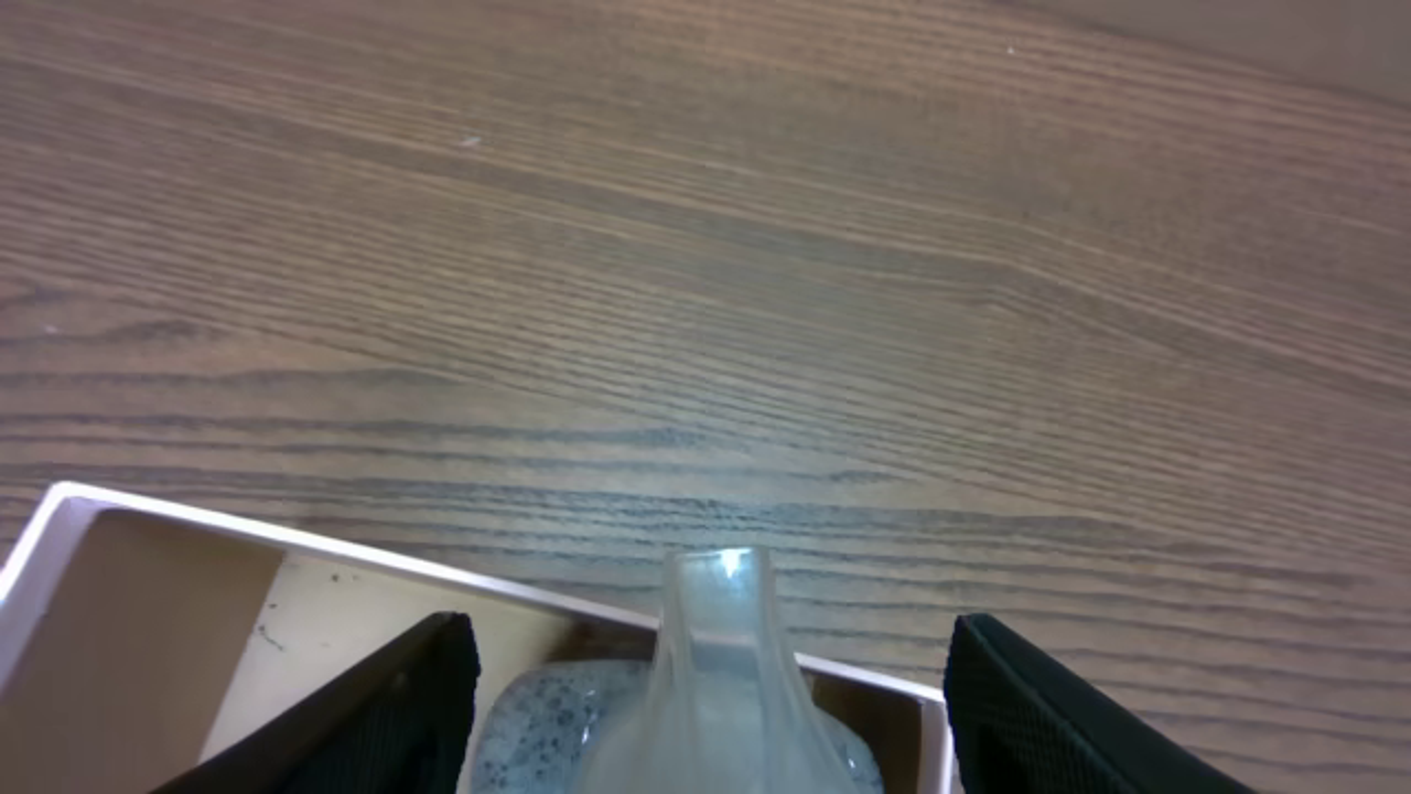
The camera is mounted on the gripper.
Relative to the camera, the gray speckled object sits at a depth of 13.5 cm.
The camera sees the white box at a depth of 17.2 cm.
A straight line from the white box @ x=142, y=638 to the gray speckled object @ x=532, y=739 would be 11.1 cm long.
